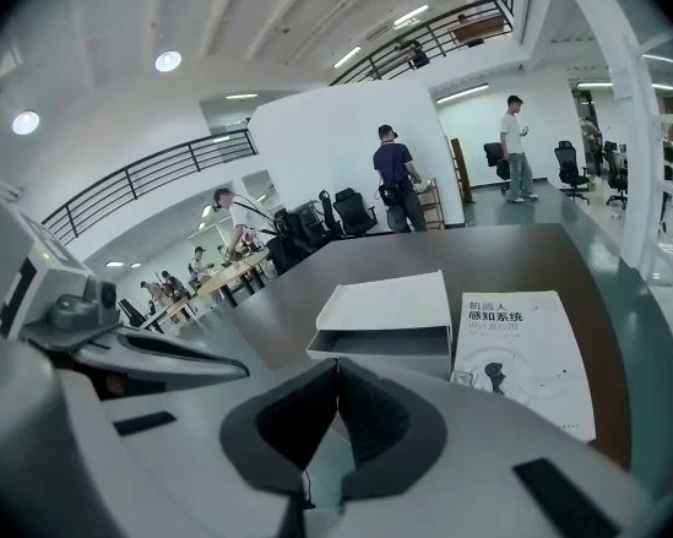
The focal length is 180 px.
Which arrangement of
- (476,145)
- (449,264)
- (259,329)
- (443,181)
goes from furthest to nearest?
(476,145), (443,181), (259,329), (449,264)

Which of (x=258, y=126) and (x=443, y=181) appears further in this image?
(x=258, y=126)

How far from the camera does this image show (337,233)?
10.007 feet

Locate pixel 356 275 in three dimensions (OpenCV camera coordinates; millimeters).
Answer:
(73, 23, 679)

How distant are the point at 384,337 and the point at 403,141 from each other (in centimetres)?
275.9

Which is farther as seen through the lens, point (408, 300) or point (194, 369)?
point (408, 300)

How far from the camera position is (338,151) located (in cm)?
275.2

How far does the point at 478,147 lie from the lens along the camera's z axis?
2950 millimetres

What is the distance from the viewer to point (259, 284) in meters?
2.109

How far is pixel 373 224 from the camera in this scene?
2.800 m

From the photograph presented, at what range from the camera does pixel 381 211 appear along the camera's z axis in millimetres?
2875

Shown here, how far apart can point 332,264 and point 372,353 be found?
583 mm

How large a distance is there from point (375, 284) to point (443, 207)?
251.3 centimetres

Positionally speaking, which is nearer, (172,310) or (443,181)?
(443,181)

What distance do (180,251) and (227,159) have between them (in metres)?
2.479

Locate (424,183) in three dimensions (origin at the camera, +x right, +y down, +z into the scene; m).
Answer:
(1.219, -1.188, 2.264)

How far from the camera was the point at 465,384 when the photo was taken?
192 millimetres

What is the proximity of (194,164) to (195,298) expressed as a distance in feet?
10.041

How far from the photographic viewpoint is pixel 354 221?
2.970 m

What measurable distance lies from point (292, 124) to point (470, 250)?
3.788 metres

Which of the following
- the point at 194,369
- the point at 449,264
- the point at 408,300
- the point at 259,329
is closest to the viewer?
the point at 194,369

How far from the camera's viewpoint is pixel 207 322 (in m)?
3.069

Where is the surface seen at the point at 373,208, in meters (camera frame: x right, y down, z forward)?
(0.577, -0.946, 2.781)
